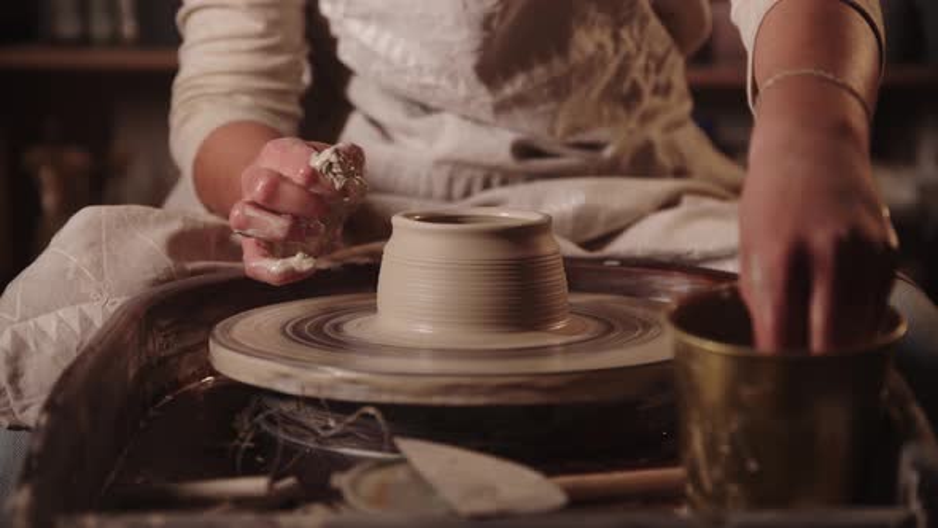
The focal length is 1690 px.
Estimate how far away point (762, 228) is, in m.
0.90
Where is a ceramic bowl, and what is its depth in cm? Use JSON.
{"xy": [471, 274], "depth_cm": 110.0}
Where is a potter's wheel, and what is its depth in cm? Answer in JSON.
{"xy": [455, 326], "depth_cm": 110.4}
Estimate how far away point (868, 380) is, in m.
0.87
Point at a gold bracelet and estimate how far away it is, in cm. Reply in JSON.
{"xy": [824, 78], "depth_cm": 102.2}
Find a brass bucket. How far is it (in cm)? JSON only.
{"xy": [773, 412], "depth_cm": 85.9}
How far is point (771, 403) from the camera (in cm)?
85.8
